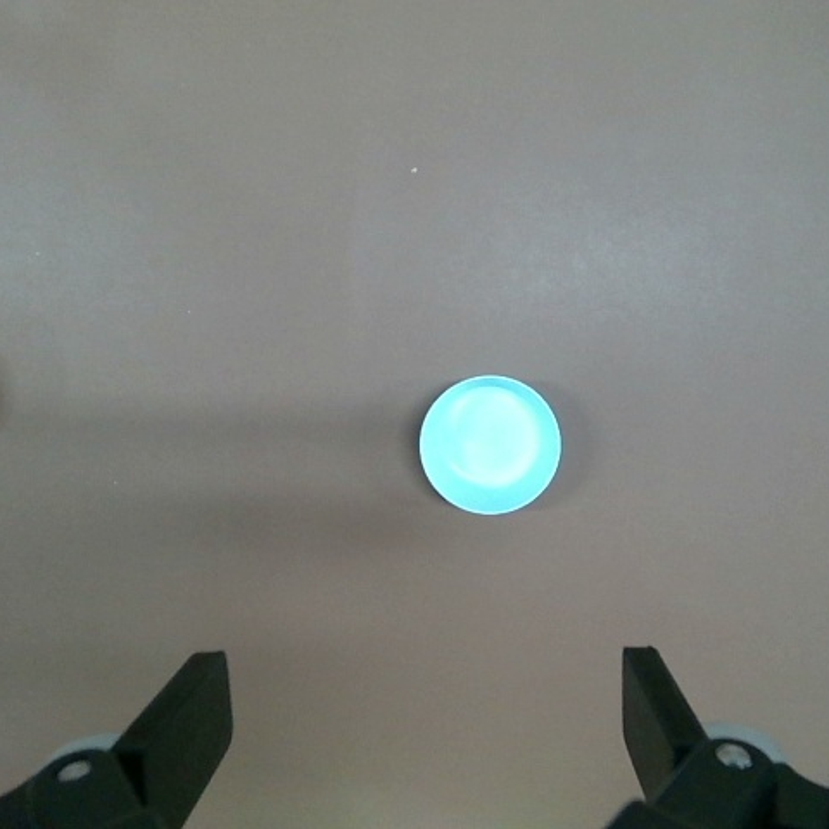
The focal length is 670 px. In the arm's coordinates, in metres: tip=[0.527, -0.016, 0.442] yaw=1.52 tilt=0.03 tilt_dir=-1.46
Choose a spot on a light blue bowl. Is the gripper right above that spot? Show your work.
Light blue bowl: at (491, 441)
Spot straight below the gripper: (469, 423)
Error right in the picture ≈ 0.019 m
Error up in the picture ≈ -0.016 m
Picture right, in the arm's axes = (cos(yaw), sin(yaw)) = (cos(1.52), sin(1.52)) = (0.051, 0.999)
Picture up, in the arm's axes = (-sin(yaw), cos(yaw)) = (-0.999, 0.051)
Move = error right * picture right + error up * picture up = 0.019 * (0.051, 0.999) + (-0.016) * (-0.999, 0.051) = (0.017, 0.018) m
Target = tip + move = (0.527, -0.016) + (0.017, 0.018) = (0.544, 0.002) m
Length of the move = sqrt(0.017^2 + 0.018^2) = 0.025 m
Lined up (within 0.02 m)? 0.025 >= 0.02, so no
